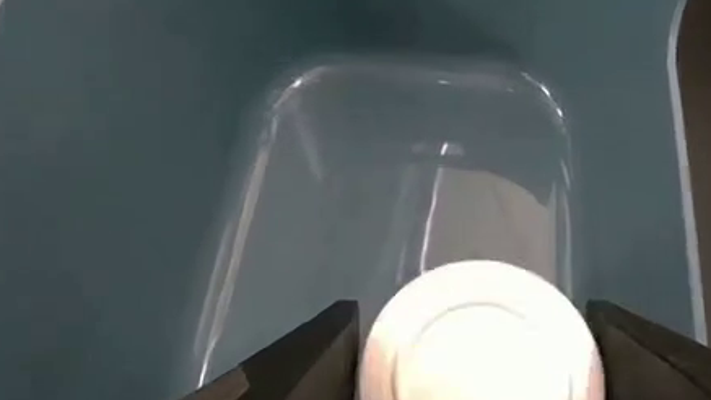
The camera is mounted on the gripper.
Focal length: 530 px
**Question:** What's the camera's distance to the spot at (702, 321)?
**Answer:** 12.4 cm

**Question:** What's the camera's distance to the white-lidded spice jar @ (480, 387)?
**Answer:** 7.5 cm

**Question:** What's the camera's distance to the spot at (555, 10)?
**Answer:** 21.7 cm

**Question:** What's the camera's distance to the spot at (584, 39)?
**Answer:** 21.1 cm

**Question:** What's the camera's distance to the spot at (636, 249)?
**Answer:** 16.4 cm

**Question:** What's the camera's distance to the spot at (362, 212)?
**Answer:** 23.4 cm

